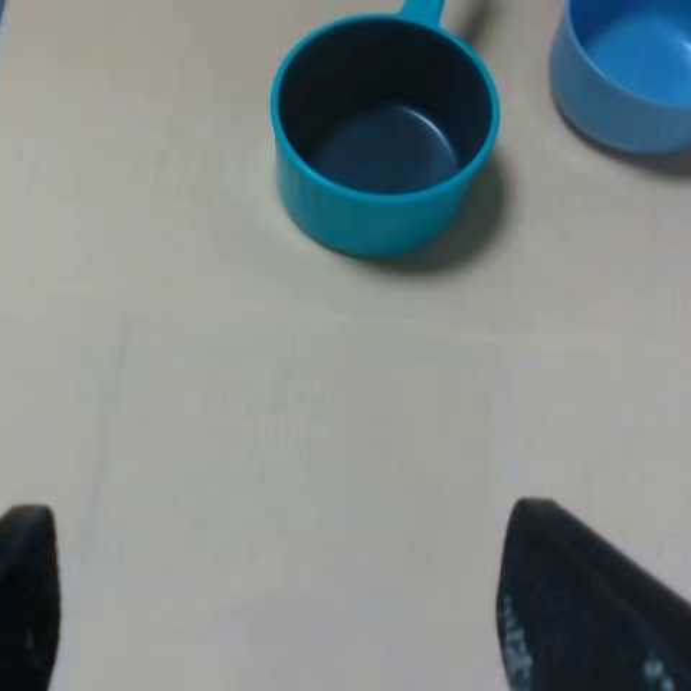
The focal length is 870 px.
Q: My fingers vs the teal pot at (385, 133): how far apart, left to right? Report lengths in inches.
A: right: 2.9 in
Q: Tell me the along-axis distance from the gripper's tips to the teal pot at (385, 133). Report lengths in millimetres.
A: 394 mm
